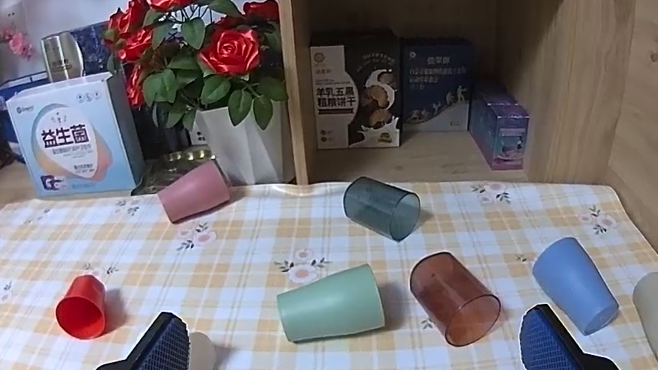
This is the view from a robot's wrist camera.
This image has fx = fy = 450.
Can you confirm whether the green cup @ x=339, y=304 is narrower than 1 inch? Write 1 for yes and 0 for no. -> 0
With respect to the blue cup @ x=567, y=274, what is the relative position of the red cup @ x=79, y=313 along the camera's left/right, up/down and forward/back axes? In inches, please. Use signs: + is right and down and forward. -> [-23, +2, +0]
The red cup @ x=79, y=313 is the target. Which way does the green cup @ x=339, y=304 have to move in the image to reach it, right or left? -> left
